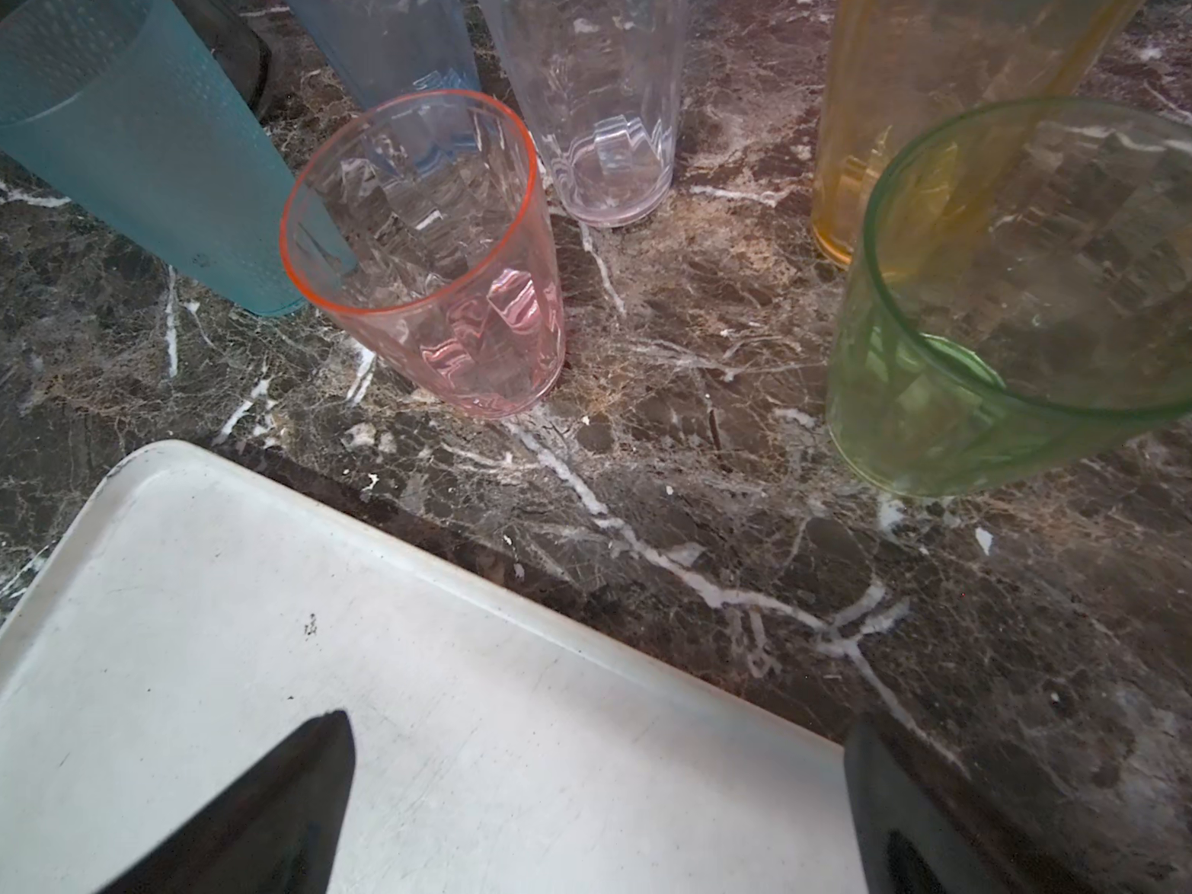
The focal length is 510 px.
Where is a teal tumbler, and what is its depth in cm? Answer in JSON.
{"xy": [95, 89], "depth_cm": 16.6}
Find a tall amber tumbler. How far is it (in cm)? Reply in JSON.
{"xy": [938, 48], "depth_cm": 13.7}
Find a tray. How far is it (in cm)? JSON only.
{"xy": [217, 613], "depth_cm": 21.7}
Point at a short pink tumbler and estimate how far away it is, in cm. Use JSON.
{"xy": [415, 222], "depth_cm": 20.3}
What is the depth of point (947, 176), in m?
0.139
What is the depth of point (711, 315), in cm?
22.9
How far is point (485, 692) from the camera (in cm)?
18.7
